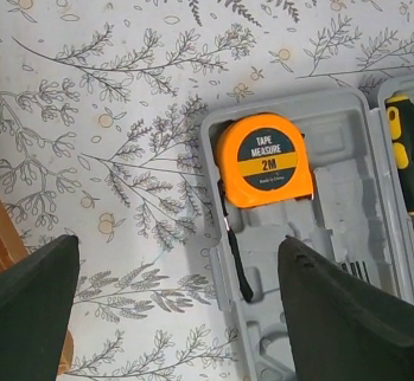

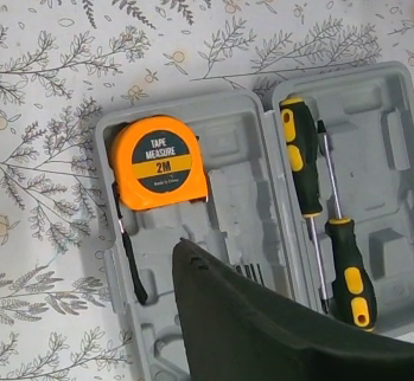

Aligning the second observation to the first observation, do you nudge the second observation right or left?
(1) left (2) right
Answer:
2
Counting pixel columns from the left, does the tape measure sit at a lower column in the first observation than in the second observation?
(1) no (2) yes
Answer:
1
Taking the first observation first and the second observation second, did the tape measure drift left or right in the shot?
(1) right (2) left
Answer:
2
